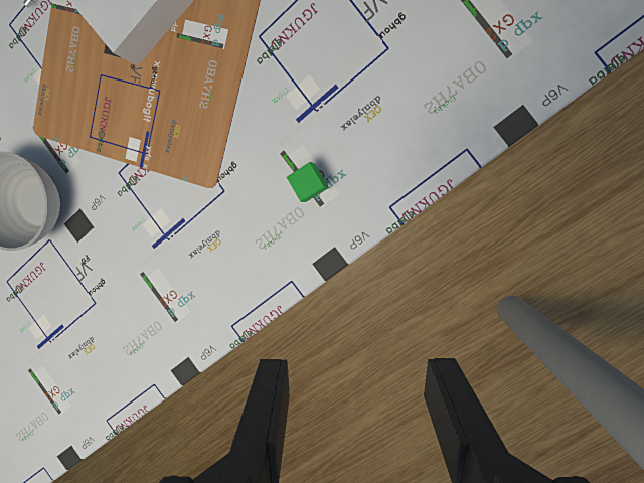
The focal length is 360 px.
Estimate depth: the cube at 307,182. Answer in a sentence.
The image puts the cube at 307,182 at a depth of 33.2 cm.
Report the depth value at the bowl at 25,202. Answer in a sentence.
The estimated depth of the bowl at 25,202 from the camera is 42.2 cm.
Is point 510,441 more distant from the camera than 160 cm? Yes or no?
no
What's the depth of point 228,367 in this frame? Answer in a sentence.
Judging by eye, point 228,367 is 137.1 cm from the camera.
What distance separates point 508,199 from the cube at 307,182? Answer in a sentence.
Point 508,199 and the cube at 307,182 sit about 99.4 cm from each other.
